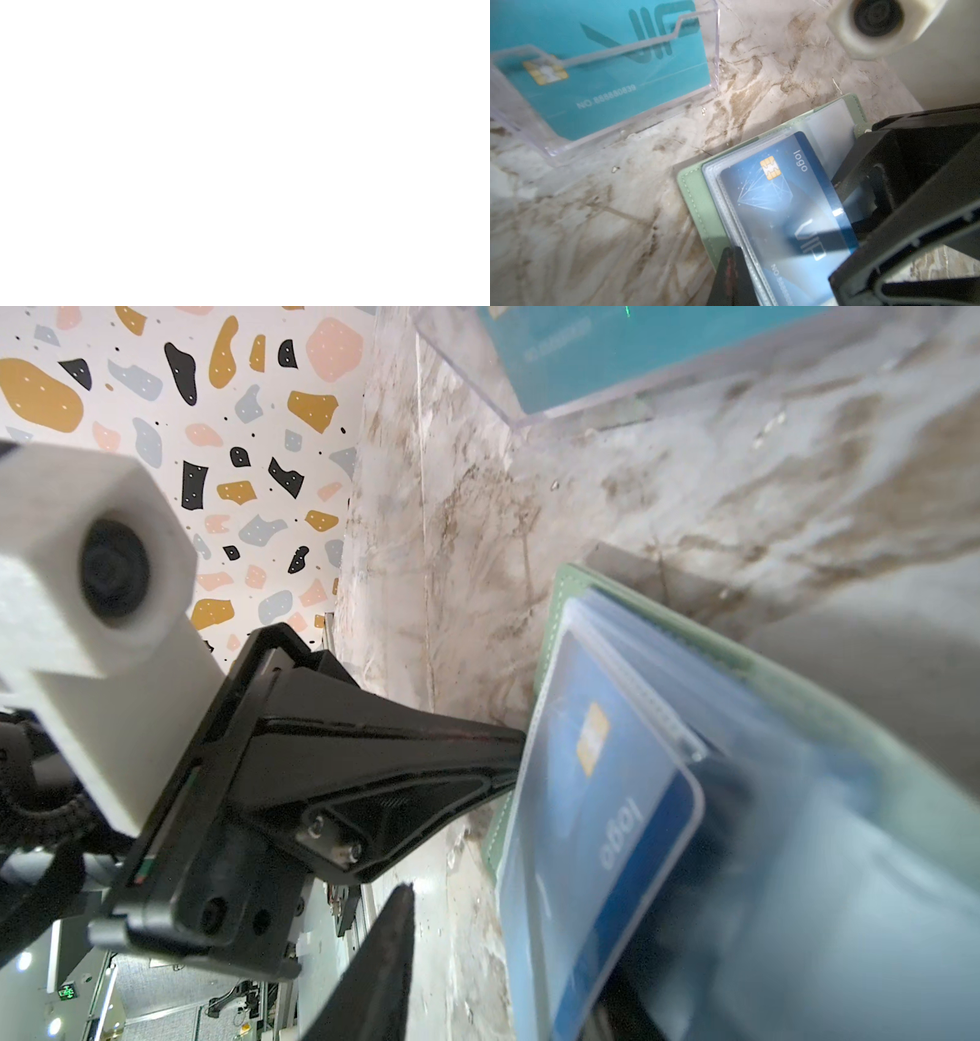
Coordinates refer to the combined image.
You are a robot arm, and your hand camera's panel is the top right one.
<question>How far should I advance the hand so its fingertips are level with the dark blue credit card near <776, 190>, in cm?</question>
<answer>1.8</answer>
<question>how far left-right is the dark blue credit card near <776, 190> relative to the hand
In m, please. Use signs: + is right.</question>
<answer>0.026</answer>
